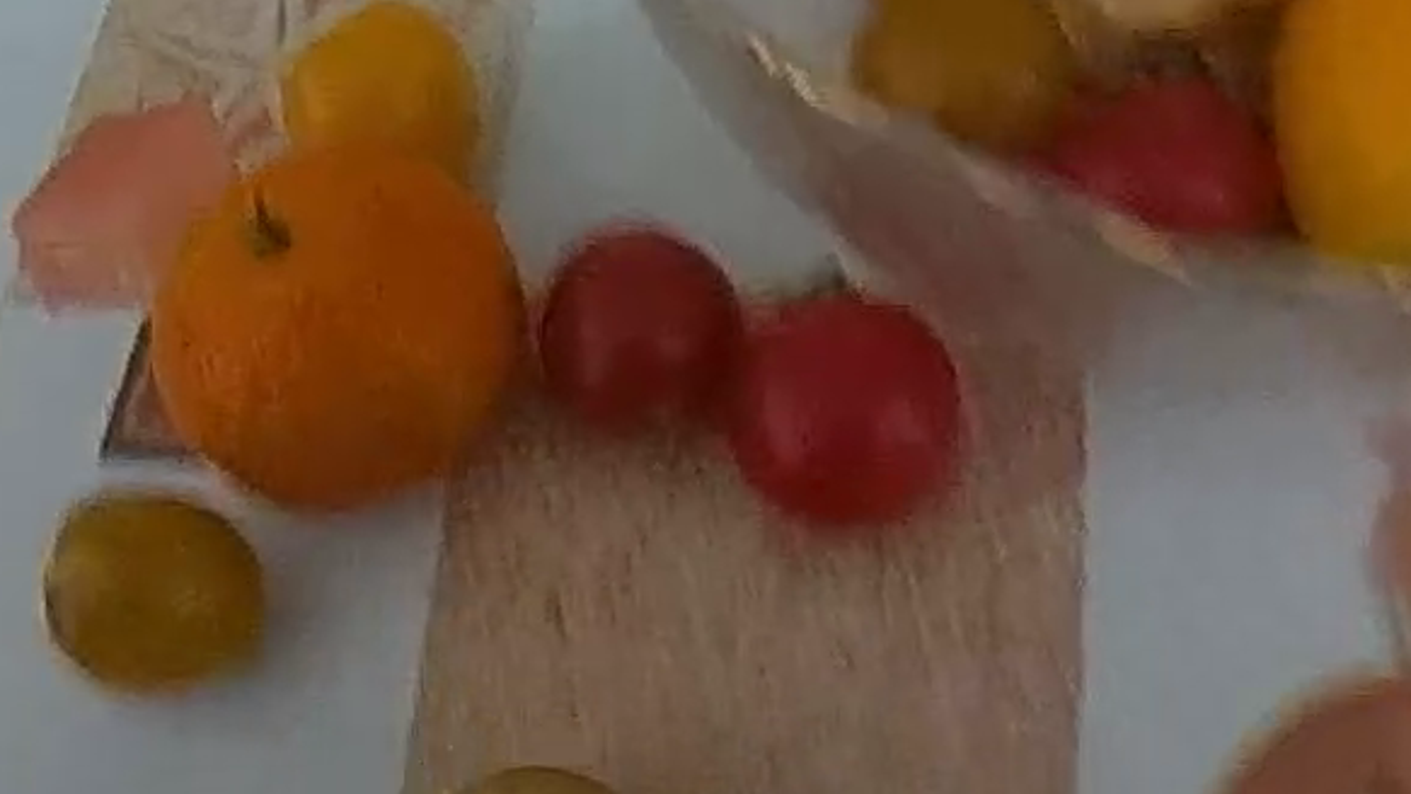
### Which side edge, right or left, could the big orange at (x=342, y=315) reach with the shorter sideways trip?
left

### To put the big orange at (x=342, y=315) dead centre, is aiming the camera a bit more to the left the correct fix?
yes

